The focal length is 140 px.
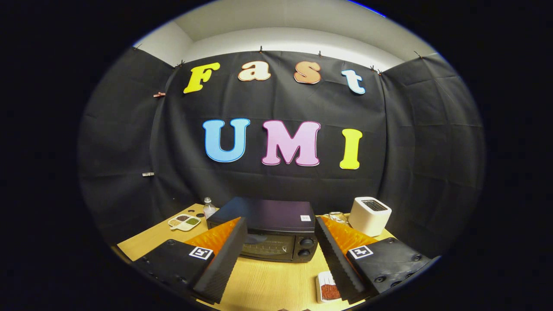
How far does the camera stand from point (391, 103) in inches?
31.69

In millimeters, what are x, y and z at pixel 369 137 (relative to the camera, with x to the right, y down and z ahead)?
(651, -203, 883)

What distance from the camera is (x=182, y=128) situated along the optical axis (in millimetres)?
812

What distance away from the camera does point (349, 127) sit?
2.880 ft

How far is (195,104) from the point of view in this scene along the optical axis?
0.81 meters

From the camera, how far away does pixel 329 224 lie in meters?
0.12

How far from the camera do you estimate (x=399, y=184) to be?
0.81 m

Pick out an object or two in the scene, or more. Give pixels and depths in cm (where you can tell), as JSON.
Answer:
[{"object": "black toaster oven", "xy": [270, 229], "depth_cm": 33.3}, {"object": "wooden table", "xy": [267, 285]}, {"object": "white pop-up toaster", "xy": [370, 215], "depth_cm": 44.3}, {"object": "small clear bottle", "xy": [209, 207]}]

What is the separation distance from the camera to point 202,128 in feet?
2.74

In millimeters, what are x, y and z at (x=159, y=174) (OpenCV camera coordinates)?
(-953, 122, 800)

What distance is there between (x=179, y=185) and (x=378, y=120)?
162.5cm

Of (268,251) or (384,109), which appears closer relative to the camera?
(268,251)

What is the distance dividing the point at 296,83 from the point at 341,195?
94.9 centimetres

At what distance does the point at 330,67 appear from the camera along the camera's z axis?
84.9 centimetres

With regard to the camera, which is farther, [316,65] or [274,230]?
[316,65]

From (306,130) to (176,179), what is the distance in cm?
101.6

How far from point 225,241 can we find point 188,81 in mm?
1290

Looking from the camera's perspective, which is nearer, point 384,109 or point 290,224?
point 290,224
